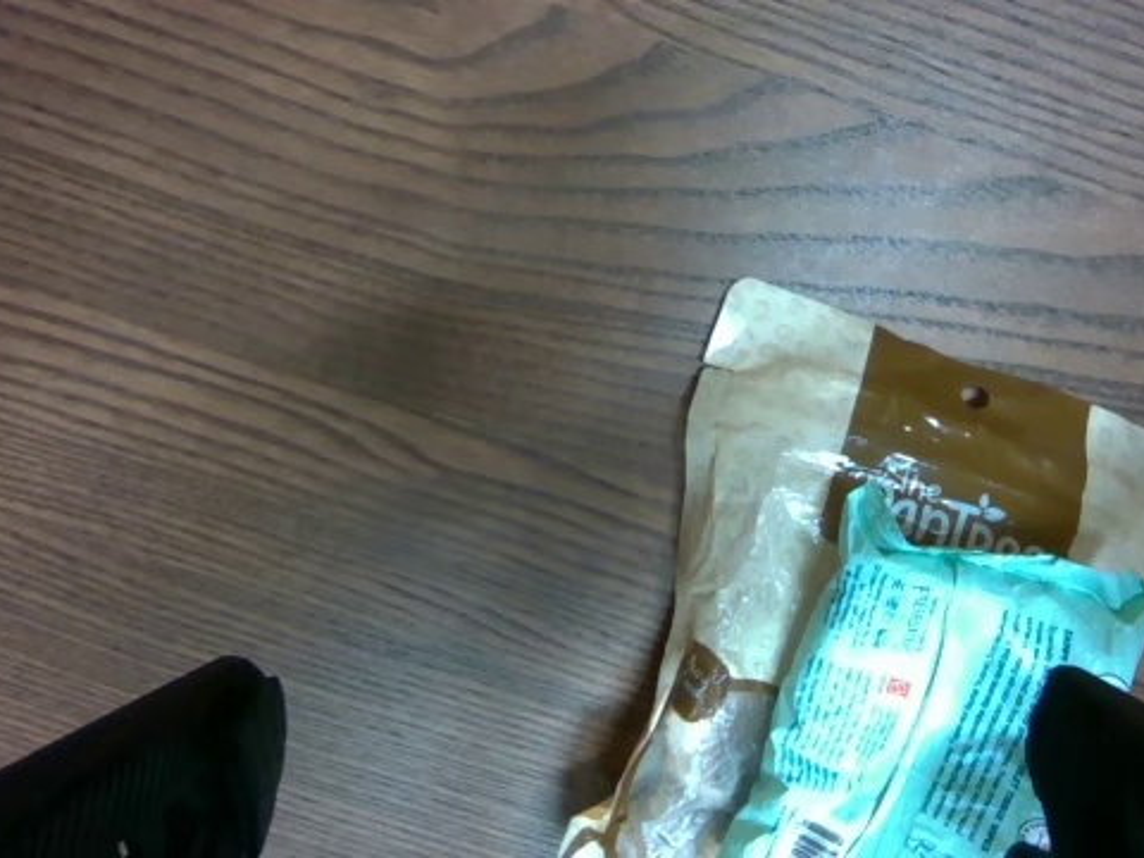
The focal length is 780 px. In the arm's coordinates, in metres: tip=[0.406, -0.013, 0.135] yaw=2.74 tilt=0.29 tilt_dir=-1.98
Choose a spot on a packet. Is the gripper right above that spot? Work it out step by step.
Packet: pixel (1016, 468)
Going straight down, the gripper lands at: (638, 463)
Offset right in the picture ≈ 0.104 m
Offset up in the picture ≈ 0.005 m
Picture right, in the arm's axes = (cos(yaw), sin(yaw)) = (cos(2.74), sin(2.74)) = (-0.920, 0.391)
Picture up, in the arm's axes = (-sin(yaw), cos(yaw)) = (-0.391, -0.920)
Move = offset right × picture right + offset up × picture up = 0.104 × (-0.920, 0.391) + 0.005 × (-0.391, -0.920) = (-0.098, 0.036) m
New position = tip + move = (0.406, -0.013) + (-0.098, 0.036) = (0.308, 0.023) m
Length of the move = √((-0.098)² + 0.036²) = 0.104 m
Lined up (within 0.02 m)? 0.104 ≥ 0.02, so no
